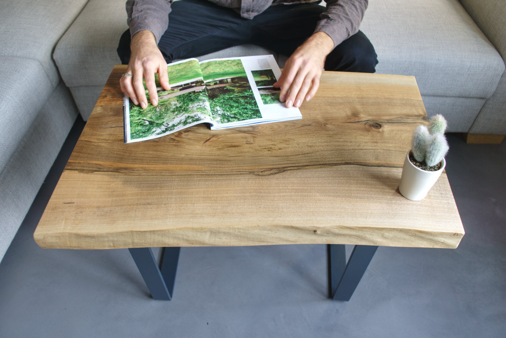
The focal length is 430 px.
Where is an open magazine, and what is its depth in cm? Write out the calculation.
Position in the image: (210, 97)
Endpoints: (125, 116), (278, 78)
Size in the image = sqrt((278 - 125)**2 + (116 - 78)**2) = 158 px
Physical size ~ 36.4 cm
Distance from the camera = focal length * physical size / size in the image = 430 * 36.4 / 158 = 99.1 cm
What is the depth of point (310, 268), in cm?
120.3
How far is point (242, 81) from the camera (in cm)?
104.9
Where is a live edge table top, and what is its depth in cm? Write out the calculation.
Position in the image: (255, 178)
Endpoints: (52, 196), (450, 163)
Size in the image = sqrt((450 - 52)**2 + (196 - 163)**2) = 399 px
Physical size ~ 77.2 cm
Distance from the camera = focal length * physical size / size in the image = 430 * 77.2 / 399 = 83.2 cm
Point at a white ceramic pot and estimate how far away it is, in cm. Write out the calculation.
Position in the image: (417, 180)
Endpoints: (399, 191), (445, 161)
Size in the image = sqrt((445 - 399)**2 + (191 - 161)**2) = 55 px
Physical size ~ 10.0 cm
Distance from the camera = focal length * physical size / size in the image = 430 * 10.0 / 55 = 78.2 cm
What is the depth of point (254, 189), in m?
0.82
